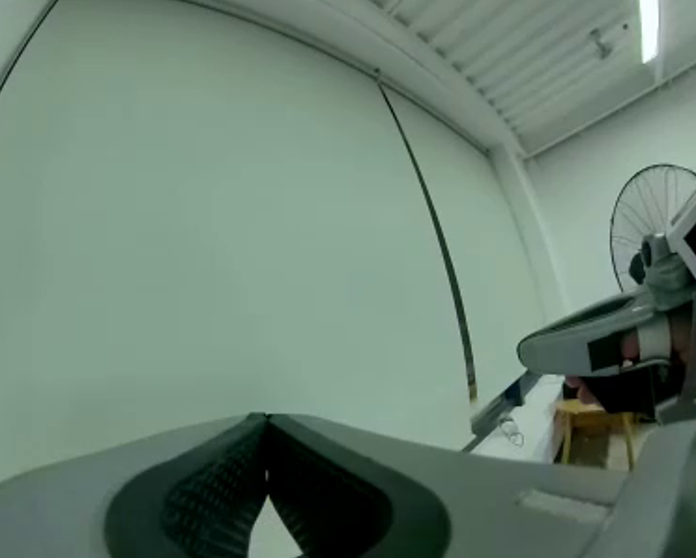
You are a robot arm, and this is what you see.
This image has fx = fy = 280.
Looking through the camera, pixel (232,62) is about 83.2 centimeters away.
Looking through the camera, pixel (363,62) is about 154.2 centimeters away.
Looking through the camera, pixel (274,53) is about 102.0 centimeters away.
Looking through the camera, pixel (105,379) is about 37.4 centimeters away.
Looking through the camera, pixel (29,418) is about 25.4 centimeters away.
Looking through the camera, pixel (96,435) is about 33.5 centimeters away.
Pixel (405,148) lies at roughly 146.9 centimeters from the camera.
